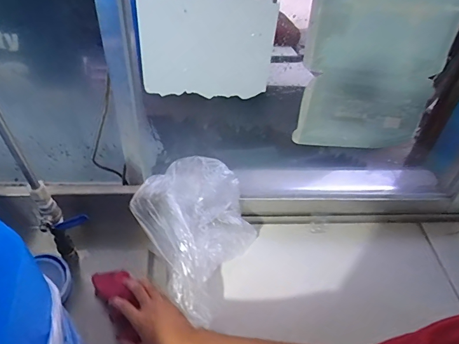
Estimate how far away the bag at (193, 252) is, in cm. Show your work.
Opposite edges: (144, 182), (208, 326)
True size ≈ 30.3 cm
Size in pixels = √((208 − 144)² + (326 − 182)²) = 158 px
Focal length ≈ 380 px
Distance from the camera = focal length × true size ÷ size in pixels = 380 × 30.3 ÷ 158 = 72.9 cm
